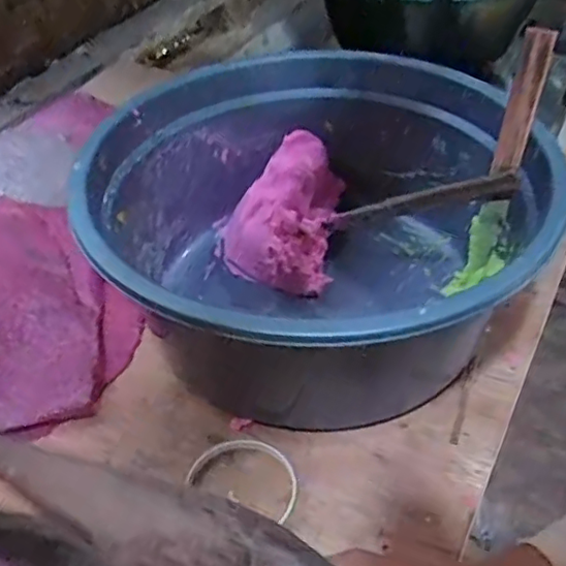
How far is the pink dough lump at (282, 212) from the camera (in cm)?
69.9
